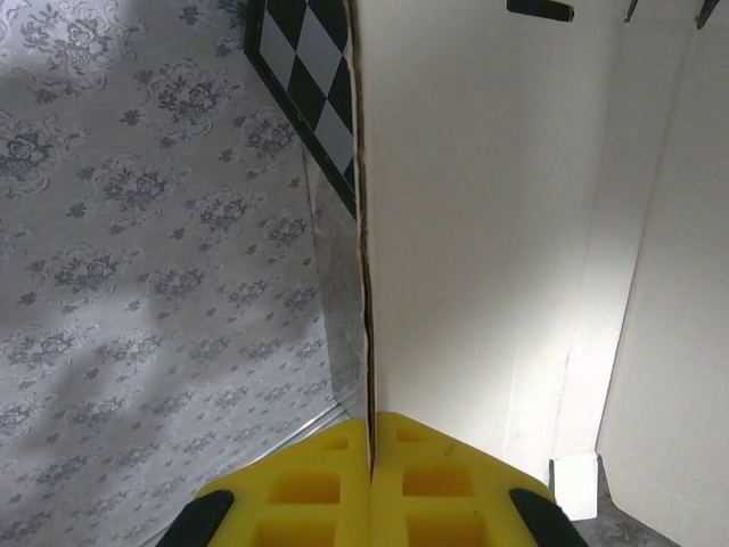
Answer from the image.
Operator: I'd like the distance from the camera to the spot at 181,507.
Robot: 70.2 centimetres
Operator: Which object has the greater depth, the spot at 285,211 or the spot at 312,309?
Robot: The spot at 312,309
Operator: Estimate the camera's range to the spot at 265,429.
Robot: 72.6 centimetres
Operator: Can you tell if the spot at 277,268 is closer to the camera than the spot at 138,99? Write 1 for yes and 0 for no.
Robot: 0
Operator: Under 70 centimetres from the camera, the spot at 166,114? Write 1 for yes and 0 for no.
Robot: 1
